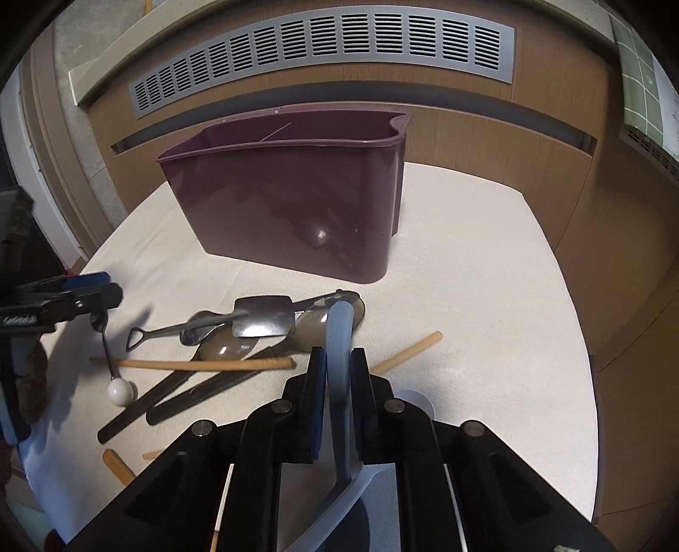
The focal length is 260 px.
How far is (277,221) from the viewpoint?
0.165 meters

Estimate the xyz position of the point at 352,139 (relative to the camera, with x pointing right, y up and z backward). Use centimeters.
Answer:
(1.1, 11.1, -17.3)

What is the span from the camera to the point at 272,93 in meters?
0.269

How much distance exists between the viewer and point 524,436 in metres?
0.104

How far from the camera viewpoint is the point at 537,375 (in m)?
0.125

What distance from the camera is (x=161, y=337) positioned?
0.553 feet

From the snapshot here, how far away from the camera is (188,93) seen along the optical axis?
0.875ft

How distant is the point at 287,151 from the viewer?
121mm

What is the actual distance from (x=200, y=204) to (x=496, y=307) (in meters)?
0.235

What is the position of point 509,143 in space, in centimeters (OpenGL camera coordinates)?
(21.5, 18.1, -23.8)

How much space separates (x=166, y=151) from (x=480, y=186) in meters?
0.338

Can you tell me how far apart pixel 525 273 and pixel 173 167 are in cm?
29.4

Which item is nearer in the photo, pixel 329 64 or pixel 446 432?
pixel 446 432

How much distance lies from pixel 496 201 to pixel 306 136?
0.726ft

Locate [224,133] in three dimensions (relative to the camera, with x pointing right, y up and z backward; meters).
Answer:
(-0.105, 0.144, -0.195)

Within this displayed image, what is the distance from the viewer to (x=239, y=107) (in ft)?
0.956

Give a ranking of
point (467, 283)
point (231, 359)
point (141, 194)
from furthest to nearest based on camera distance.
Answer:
point (141, 194) → point (467, 283) → point (231, 359)

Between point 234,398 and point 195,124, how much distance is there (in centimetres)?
41.4

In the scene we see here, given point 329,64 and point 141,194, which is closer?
point 329,64

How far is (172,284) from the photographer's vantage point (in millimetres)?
205

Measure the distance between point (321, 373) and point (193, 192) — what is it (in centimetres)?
16.2

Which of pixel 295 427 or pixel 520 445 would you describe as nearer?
pixel 295 427

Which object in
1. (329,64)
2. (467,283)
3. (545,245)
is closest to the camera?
(467,283)
